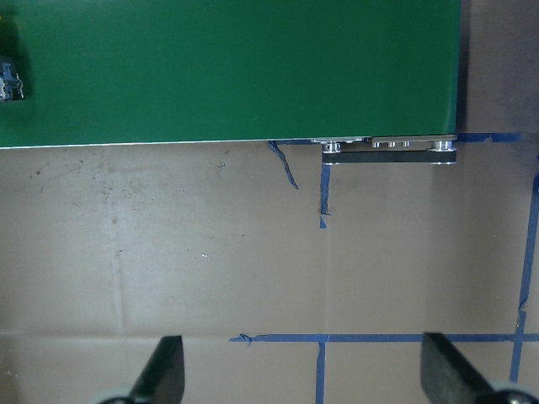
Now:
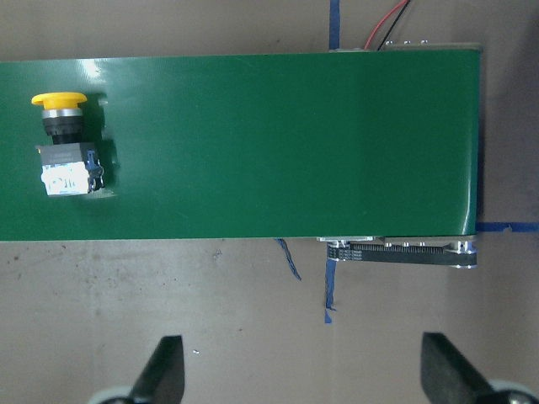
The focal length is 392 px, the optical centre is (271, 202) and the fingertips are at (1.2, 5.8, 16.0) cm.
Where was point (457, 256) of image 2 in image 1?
[438, 154]
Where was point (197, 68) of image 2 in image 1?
out of view
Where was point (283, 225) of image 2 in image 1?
[276, 126]
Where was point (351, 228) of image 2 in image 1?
[341, 129]
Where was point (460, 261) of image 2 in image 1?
[440, 158]
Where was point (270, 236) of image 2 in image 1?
[265, 139]
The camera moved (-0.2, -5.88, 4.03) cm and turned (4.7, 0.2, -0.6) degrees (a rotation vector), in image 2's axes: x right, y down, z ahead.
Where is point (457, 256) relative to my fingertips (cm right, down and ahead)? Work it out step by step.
In image 1: (438, 154)
Lens distortion: small
Without the rotation = (438, 154) rotated by (-4.7, -0.2, 0.6) degrees = (436, 188)
Parallax in y = 188 − 256 = -68 px
Pixels from centre = 188 − 202 = -14 px
Depth = (focal length × move down − pixels from centre × move ahead) ÷ parallax = (392 × (-5.88) − (-14) × 4.03) ÷ (-68) = (-2304.96 − (-56.42)) ÷ (-68) = -2248.54 ÷ (-68) = 33.1 cm
Right of the camera = (x − centre x) × depth ÷ focal length = (457 − 271) × 33.1 ÷ 392 = 15.7 cm
Down from the camera = (y − centre y) × depth ÷ focal length = (256 − 202) × 33.1 ÷ 392 = 4.6 cm
Offset = (right, down, depth) − fingertips = (15.7, 4.6, 33.1) − (1.2, 5.8, 16.0) = (14.5, -1.2, 17.1) cm
Between the fingers? no
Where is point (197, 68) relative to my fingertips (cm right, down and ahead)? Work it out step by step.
In image 1: out of view, so can't triangulate
Estimated depth ≈ 32.2 cm
Right of the camera = (x − centre x) × depth ÷ focal length = (197 − 271) × 32.2 ÷ 392 = -6.1 cm
Down from the camera = (y − centre y) × depth ÷ focal length = (68 − 202) × 32.2 ÷ 392 = -11.0 cm
Offset = (right, down, depth) − fingertips = (-6.1, -11.0, 32.2) − (1.2, 5.8, 16.0) = (-7.3, -16.8, 16.2) cm
Between the fingers? no
